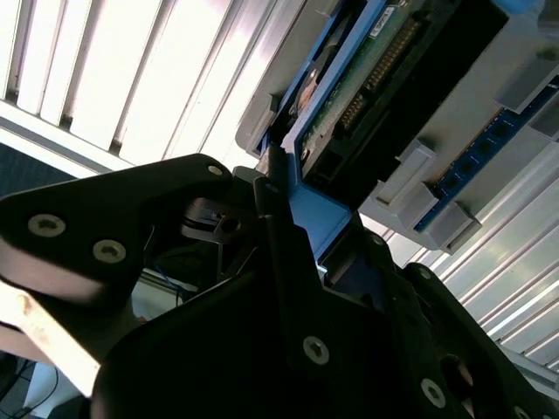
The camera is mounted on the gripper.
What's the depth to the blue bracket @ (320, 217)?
13 centimeters
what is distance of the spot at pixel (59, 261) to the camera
6 centimeters
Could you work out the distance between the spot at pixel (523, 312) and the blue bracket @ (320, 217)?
35 centimeters
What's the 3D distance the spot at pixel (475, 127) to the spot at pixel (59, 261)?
27 centimeters
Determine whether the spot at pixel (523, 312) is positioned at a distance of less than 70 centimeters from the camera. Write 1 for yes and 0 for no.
1
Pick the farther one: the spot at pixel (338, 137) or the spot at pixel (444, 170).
The spot at pixel (444, 170)
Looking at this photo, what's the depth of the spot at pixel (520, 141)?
26 centimeters
